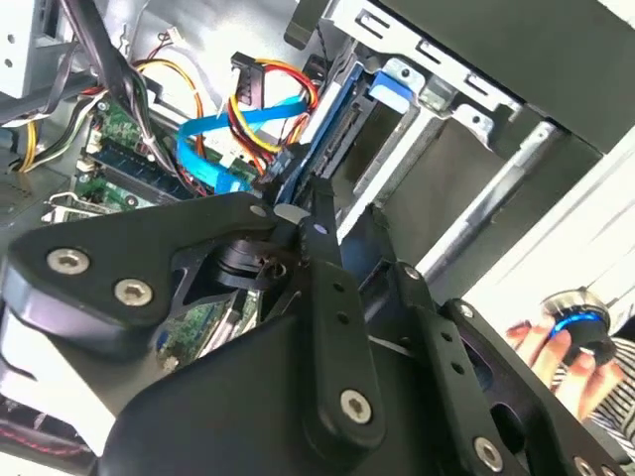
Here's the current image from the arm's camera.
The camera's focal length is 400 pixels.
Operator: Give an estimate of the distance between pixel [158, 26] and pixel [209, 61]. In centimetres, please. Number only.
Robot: 4.4
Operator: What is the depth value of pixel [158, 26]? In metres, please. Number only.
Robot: 0.291
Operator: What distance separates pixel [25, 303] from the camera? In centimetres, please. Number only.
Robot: 6.1
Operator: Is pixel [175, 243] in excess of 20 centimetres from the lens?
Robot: No.
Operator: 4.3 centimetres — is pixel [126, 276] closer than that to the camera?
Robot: No.
